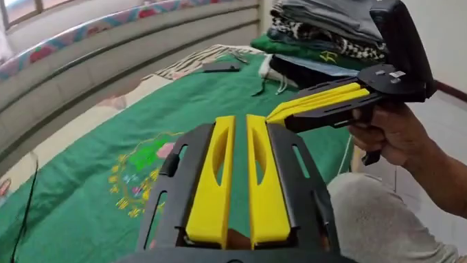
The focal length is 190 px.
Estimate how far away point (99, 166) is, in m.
0.472
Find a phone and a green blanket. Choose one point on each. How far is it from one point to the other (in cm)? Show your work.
Phone: at (208, 66), depth ≈ 95.8 cm
Green blanket: at (88, 202), depth ≈ 38.1 cm
Gap across the image ≈ 53.9 cm
Depth gap = 95.8 - 38.1 = 57.7 cm
Total distance = sqrt(gap across the image^2 + depth gap^2) = sqrt(53.9^2 + 57.7^2) = 79.0 cm
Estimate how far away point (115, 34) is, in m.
1.089
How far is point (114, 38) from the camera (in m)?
1.097
